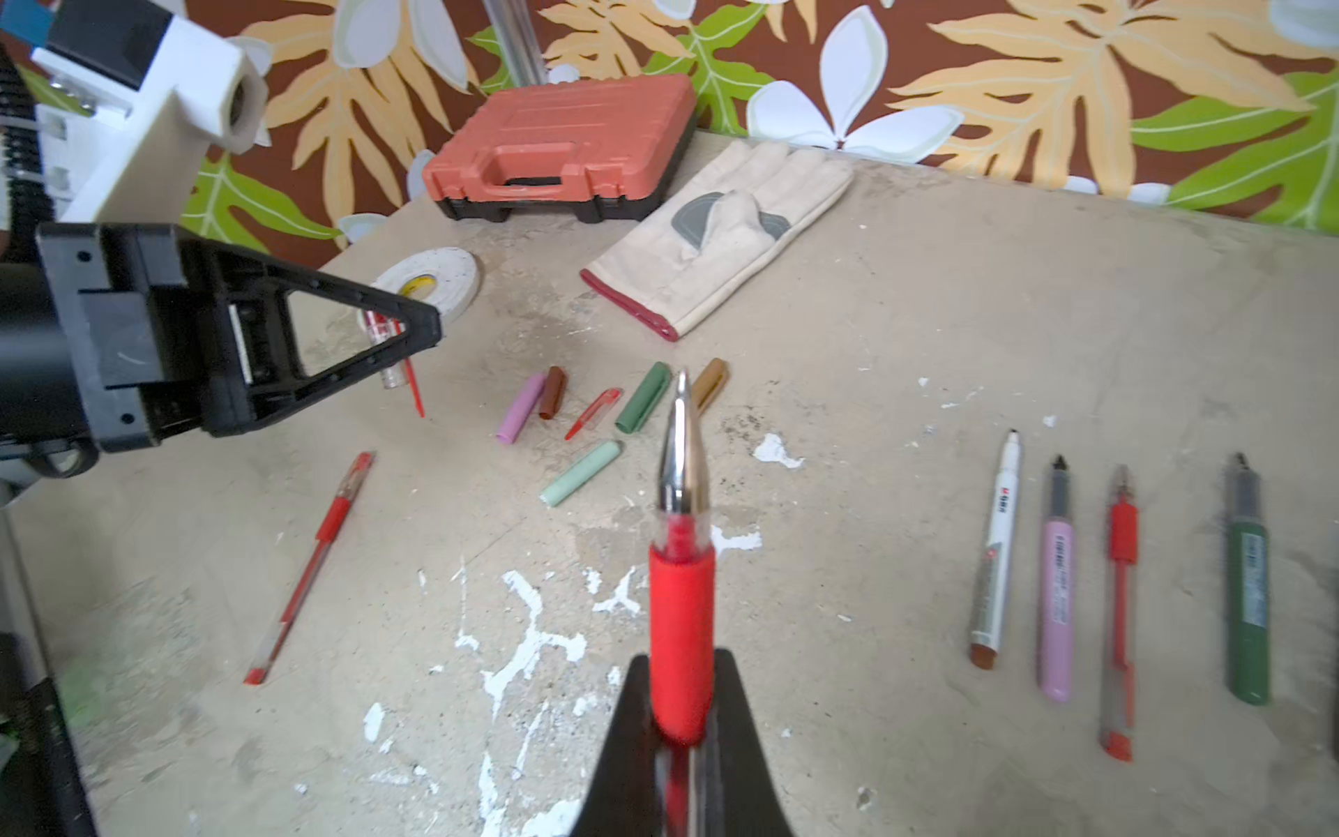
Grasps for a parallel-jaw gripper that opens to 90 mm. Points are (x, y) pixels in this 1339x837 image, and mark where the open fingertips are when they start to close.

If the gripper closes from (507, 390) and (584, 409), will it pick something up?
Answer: Yes

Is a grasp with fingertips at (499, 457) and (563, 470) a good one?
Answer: No

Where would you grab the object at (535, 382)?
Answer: [[507, 456], [567, 366]]

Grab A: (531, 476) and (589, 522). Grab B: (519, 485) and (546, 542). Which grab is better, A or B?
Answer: A

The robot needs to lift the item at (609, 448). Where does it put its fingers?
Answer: [[559, 456], [593, 511]]

